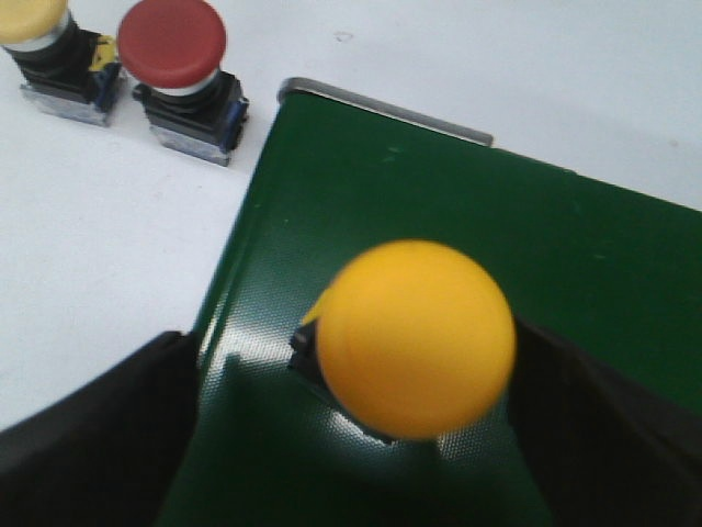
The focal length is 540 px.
the spot at column 43, row 187 z distance from camera:
25.1 cm
the green belt @ column 461, row 220 z distance from camera:
19.0 cm
the yellow button @ column 417, row 339 z distance from camera:
10.6 cm
the spot at column 438, row 377 z distance from camera:
10.4 cm
the spot at column 392, row 41 z distance from camera:
28.7 cm
